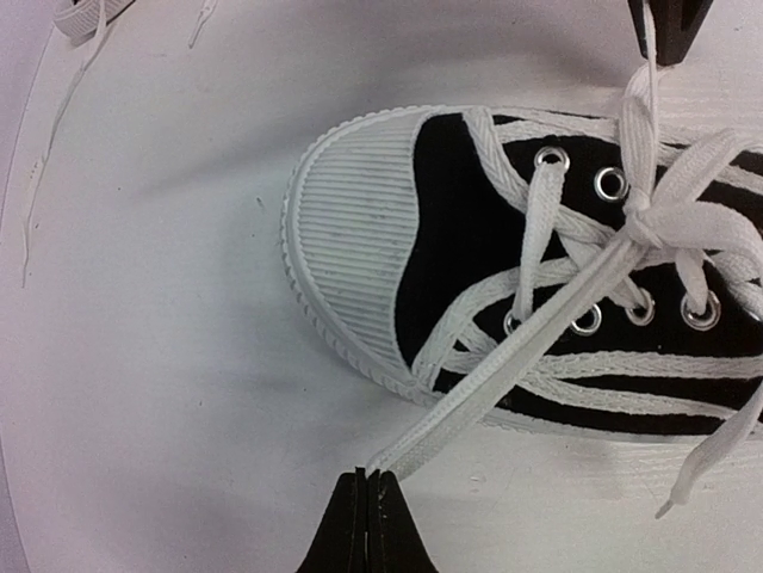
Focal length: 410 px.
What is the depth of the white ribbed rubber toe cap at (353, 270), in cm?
12.2
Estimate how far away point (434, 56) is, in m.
0.152
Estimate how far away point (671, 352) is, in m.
0.069
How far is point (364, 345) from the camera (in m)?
0.110
